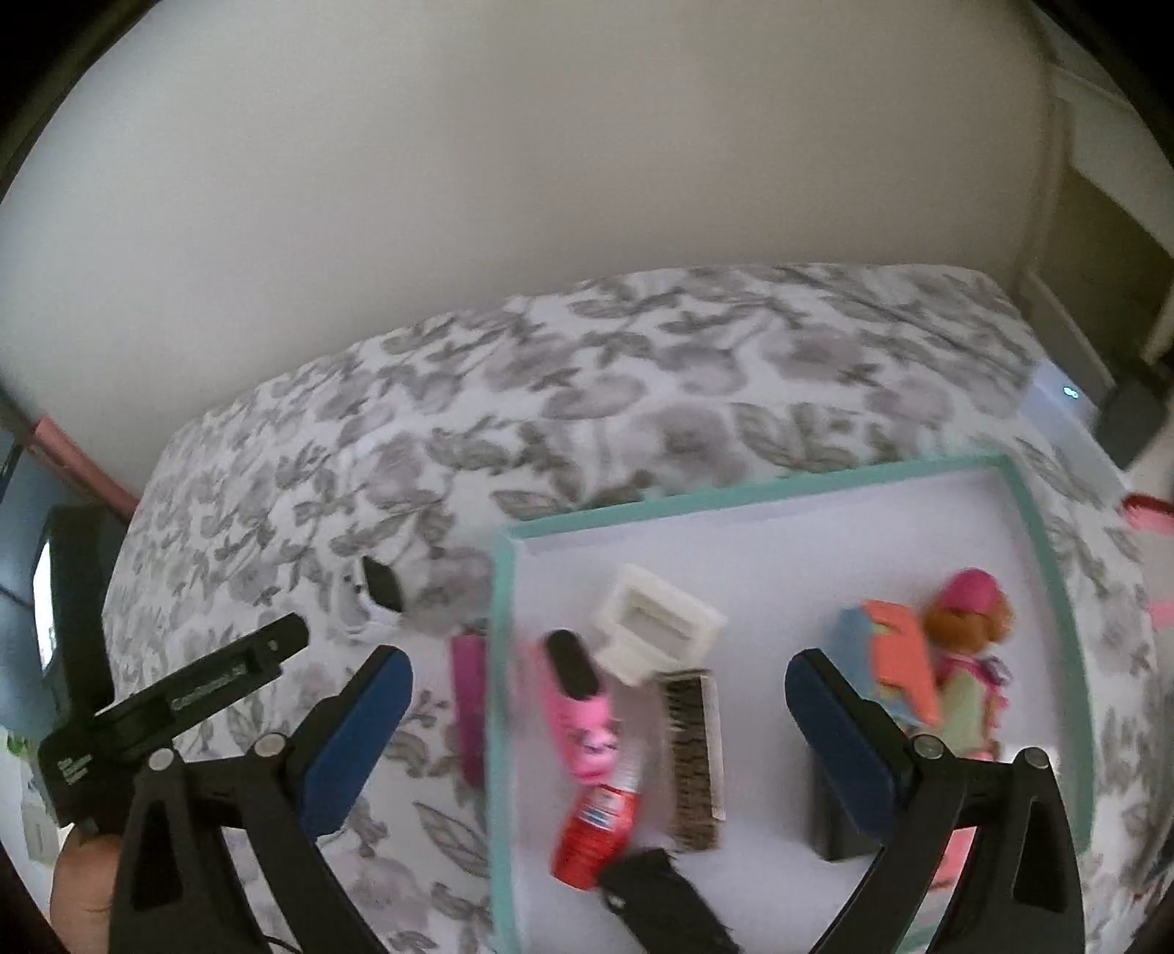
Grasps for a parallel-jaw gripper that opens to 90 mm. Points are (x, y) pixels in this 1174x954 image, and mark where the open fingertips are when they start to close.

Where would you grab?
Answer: [[342, 647], [387, 550]]

